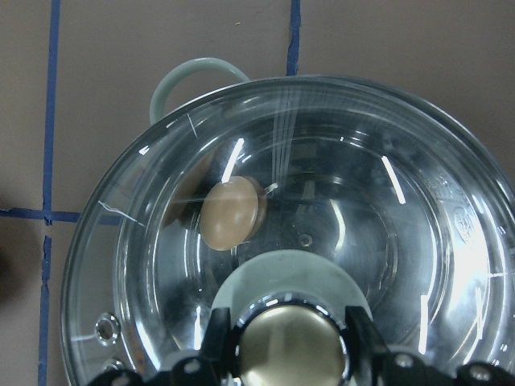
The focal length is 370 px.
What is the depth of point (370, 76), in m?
0.33
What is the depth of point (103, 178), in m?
0.22
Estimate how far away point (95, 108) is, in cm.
37.2
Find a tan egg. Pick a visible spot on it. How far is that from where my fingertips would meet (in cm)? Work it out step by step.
Where the fingertips would meet: pixel (286, 327), depth ~ 16.0 cm
Tan egg: pixel (229, 213), depth ~ 28.3 cm
Forward = object depth - fingertip depth = 28.3 - 16.0 = 12.3 cm
Right of the fingertips ~ -3.4 cm
Down from the fingertips ~ -4.2 cm
Straight-line distance = sqrt(forward**2 + right**2 + down**2) = sqrt(12.3**2 + (-3.4)**2 + (-4.2)**2) = 13.4 cm
